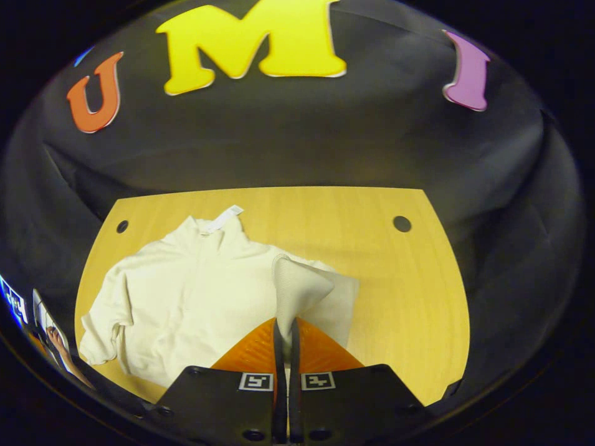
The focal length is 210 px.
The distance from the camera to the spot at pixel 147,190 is 544 mm.
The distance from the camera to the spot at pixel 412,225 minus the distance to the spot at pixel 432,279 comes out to 101 mm.
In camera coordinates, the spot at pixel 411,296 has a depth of 345 mm.
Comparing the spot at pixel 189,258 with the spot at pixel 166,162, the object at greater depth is the spot at pixel 166,162.
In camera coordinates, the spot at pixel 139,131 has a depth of 343 mm.
